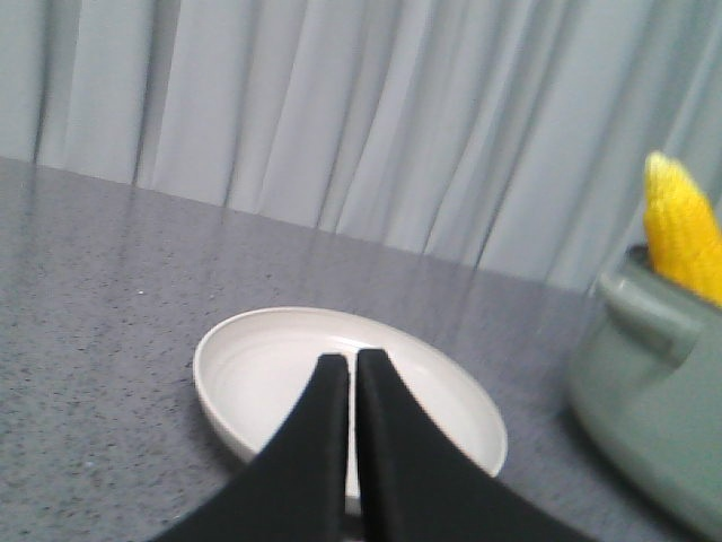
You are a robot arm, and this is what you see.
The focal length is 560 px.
Prompt: Which way, up or down in the image, would the white plate at (254,361) have to slide to end up at the corn at (680,225)?
Response: up

Prompt: Quick check: is the gripper on the right side of the white plate at (254,361)? Reply YES or NO.
Response: YES

Prompt: in this photo, which way does the white plate at (254,361) have to slide to end up at the corn at (680,225): right or left?
Response: right

Prompt: Camera stays still; the green pot at (645,372) moves. Right or left to be horizontally centred?
Response: left

